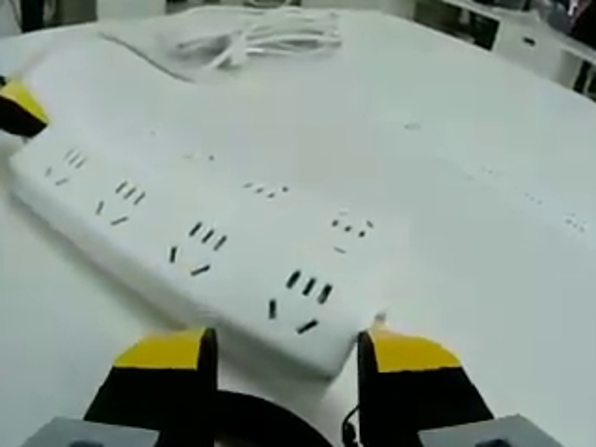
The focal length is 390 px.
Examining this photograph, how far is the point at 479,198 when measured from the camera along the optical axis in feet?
0.904

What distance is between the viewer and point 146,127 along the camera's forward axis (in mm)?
280

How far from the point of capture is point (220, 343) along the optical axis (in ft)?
0.482

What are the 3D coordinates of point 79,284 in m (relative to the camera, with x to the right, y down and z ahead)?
(-0.102, 0.032, 0.164)

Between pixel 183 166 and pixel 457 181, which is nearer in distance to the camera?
pixel 183 166

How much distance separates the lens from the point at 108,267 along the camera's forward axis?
0.531 ft

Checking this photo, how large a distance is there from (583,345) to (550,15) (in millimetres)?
3173

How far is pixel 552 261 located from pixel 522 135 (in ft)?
0.763

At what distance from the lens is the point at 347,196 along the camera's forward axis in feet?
0.827

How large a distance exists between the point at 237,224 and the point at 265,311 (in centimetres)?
4.2

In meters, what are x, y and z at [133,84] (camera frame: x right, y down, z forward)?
(-0.160, -0.130, 0.340)

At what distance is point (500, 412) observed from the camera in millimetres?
144

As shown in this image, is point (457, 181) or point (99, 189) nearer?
point (99, 189)

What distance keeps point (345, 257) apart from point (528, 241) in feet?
0.534

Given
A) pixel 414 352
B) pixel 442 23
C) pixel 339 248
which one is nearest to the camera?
pixel 414 352

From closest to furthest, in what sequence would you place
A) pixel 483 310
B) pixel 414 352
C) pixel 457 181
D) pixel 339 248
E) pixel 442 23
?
pixel 414 352
pixel 339 248
pixel 483 310
pixel 457 181
pixel 442 23

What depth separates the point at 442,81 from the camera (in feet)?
1.641

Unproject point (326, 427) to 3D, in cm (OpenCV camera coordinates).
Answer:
(1.1, 7.7, 13.3)

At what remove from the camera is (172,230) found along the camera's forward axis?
16.0 centimetres

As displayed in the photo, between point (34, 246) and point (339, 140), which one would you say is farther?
point (339, 140)

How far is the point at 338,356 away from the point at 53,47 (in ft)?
1.672

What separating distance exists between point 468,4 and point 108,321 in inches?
103.71

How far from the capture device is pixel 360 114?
357 millimetres
